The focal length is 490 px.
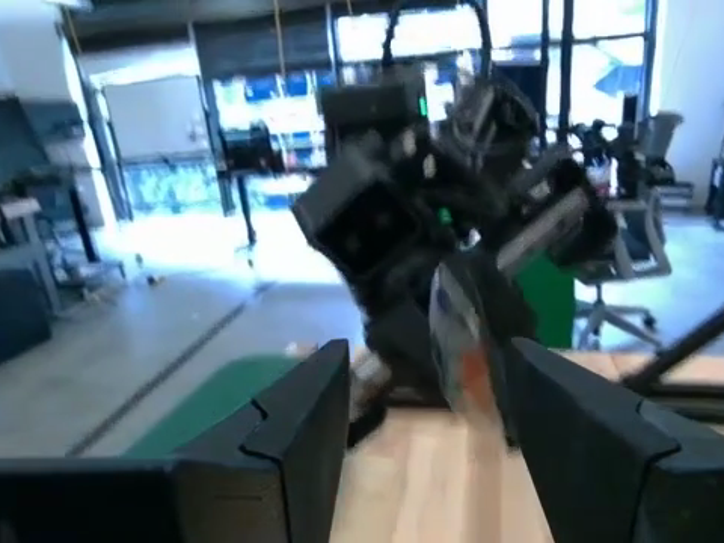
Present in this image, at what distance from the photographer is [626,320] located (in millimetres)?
2385

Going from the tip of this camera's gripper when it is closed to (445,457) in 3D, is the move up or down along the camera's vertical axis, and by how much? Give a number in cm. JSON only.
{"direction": "down", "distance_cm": 21.5}

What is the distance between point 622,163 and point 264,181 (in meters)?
3.491

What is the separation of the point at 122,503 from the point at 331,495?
56mm

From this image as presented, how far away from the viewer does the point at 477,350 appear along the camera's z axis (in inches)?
7.56

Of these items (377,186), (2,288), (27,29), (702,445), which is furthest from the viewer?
(27,29)

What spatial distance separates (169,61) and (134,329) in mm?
3004

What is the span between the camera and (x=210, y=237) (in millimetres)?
4965

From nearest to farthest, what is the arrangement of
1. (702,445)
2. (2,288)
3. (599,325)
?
(702,445) → (599,325) → (2,288)

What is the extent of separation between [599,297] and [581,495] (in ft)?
8.735

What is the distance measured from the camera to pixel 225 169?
14.118ft

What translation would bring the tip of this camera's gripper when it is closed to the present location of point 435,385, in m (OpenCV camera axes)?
(0.019, 0.032, 0.115)

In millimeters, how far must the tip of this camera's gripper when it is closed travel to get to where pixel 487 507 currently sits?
497

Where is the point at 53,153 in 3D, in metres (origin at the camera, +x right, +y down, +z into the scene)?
(-2.500, -0.961, 4.063)

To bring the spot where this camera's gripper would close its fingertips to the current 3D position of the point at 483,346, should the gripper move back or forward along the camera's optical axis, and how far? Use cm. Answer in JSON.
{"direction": "forward", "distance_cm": 8.4}

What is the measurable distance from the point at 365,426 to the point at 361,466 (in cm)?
38.4

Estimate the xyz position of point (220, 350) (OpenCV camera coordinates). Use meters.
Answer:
(-0.786, 0.445, 2.769)

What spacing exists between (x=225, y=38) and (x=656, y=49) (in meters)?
3.900

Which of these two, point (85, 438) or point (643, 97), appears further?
point (643, 97)

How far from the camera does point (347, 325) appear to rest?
2.940 m

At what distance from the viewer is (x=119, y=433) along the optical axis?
2.107 m

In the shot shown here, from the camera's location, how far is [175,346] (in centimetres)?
289.6

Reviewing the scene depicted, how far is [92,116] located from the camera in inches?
198.91

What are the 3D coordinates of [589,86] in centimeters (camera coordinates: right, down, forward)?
(200.9, -163.2, 422.4)

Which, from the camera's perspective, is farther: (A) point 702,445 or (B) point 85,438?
(B) point 85,438

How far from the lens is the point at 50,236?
12.894 feet
